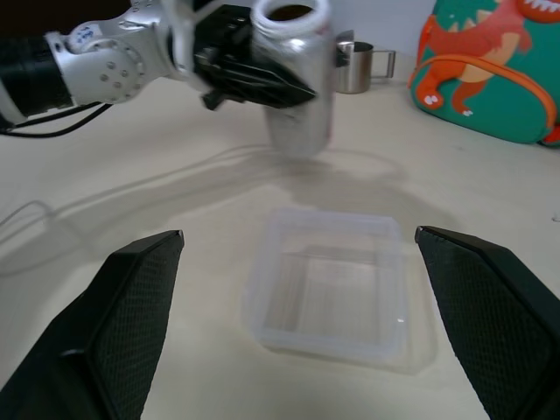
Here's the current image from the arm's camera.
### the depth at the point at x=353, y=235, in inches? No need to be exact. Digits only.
13

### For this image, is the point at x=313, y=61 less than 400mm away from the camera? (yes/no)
Yes.

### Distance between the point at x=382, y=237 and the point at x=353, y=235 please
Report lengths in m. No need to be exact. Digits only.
0.03

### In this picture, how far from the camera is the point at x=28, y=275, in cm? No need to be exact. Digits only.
30

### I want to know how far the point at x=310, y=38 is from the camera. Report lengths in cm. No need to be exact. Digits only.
23

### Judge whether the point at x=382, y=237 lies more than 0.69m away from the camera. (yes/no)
No.

